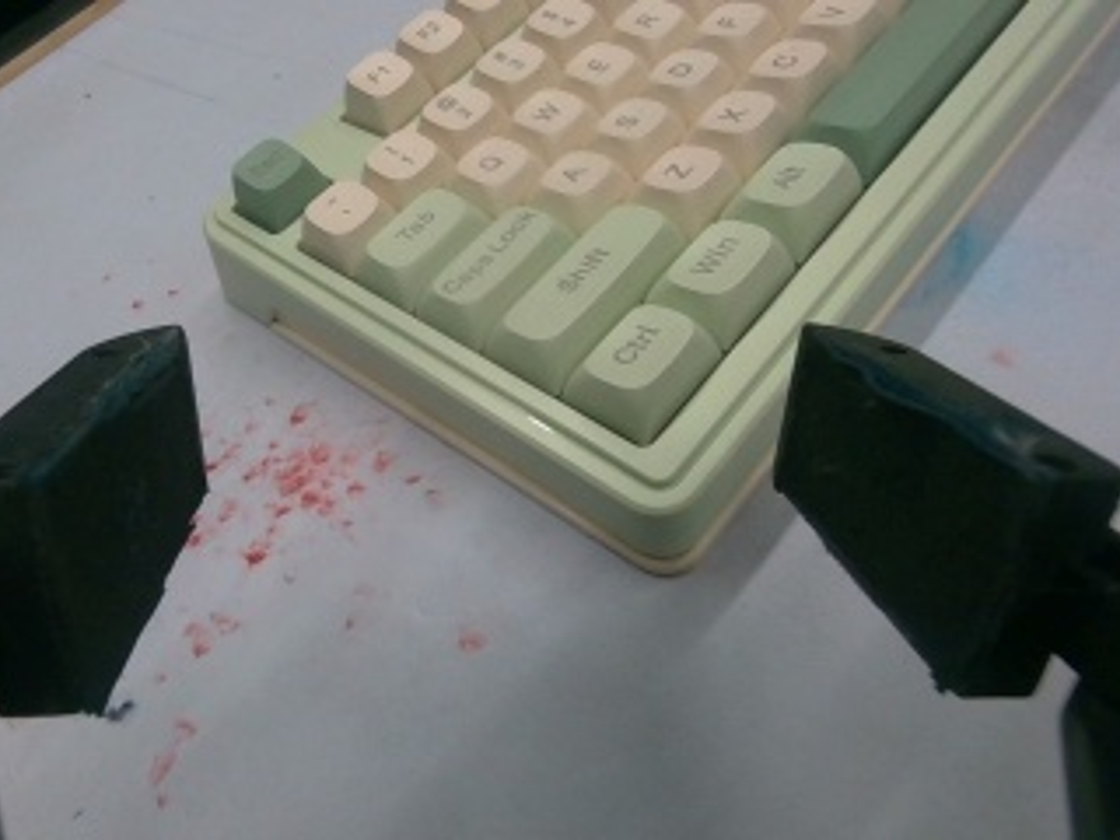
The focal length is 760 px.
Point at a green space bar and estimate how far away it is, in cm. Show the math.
Location: (880, 99)
Edge pixels: (880, 43), (944, 97)
Apparent size = sqrt((944 - 880)^2 + (97 - 43)^2) = 84 px
True size: about 1.7 cm
Distance from the camera = focal length * true size / apparent size = 760 * 1.7 / 84 = 15.4 cm
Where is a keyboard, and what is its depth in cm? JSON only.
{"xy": [603, 183], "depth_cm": 15.1}
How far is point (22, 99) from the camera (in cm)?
35.6
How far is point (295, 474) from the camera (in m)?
0.170
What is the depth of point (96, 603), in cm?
7.5
